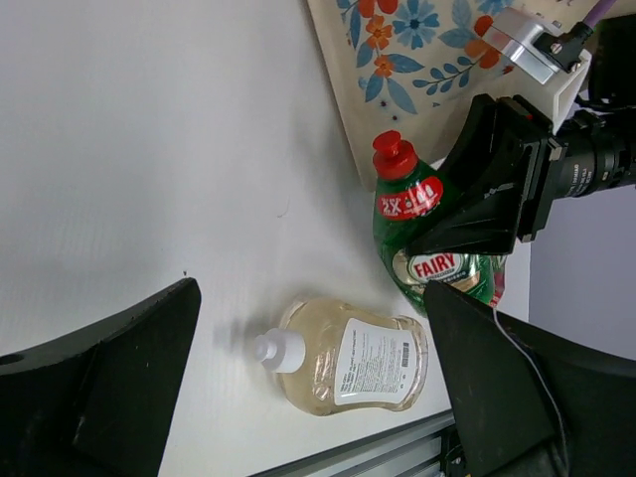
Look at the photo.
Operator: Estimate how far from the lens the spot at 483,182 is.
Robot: 27.3cm
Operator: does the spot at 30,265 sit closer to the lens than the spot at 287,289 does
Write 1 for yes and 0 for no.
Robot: 1
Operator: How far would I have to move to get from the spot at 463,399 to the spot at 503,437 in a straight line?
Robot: 2.5cm
